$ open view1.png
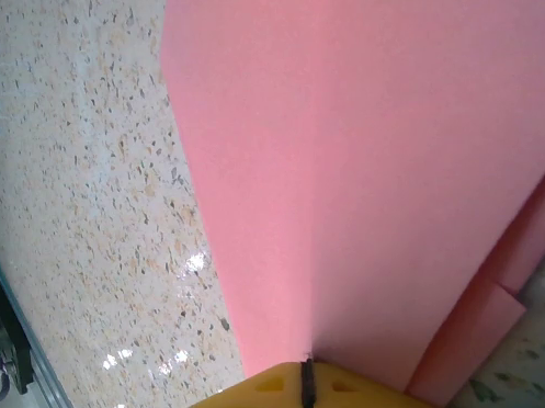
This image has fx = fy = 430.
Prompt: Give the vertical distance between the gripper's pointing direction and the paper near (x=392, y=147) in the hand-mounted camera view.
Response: 0.054 meters up

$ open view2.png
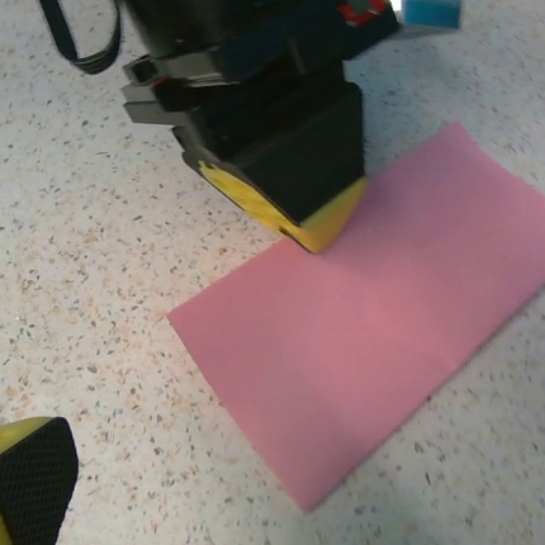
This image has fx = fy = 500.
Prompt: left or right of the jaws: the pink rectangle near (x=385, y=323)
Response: right

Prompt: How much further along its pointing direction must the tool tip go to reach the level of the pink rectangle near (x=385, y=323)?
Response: 0.123 meters

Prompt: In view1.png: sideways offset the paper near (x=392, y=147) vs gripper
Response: 0.012 meters right

